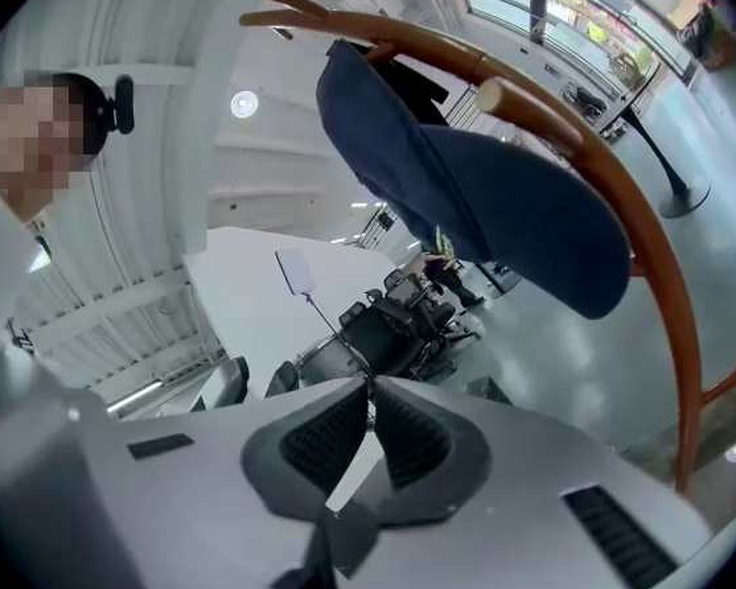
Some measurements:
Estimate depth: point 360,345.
Around 2.097 meters

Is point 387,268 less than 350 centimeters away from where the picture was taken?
No

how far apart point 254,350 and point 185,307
Around 1.953 meters

